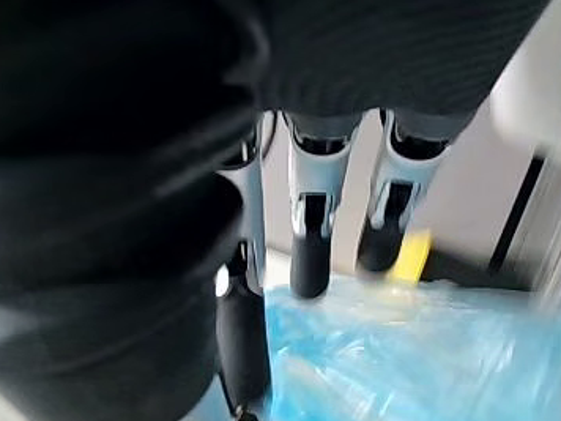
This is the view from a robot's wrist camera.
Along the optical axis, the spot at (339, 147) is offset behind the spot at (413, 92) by 0.047 metres.
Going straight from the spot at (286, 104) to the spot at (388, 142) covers 0.051 metres.
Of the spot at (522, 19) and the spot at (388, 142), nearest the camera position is the spot at (522, 19).
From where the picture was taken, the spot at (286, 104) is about 0.076 metres away.
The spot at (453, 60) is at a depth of 0.073 metres.
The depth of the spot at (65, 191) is 0.048 metres.
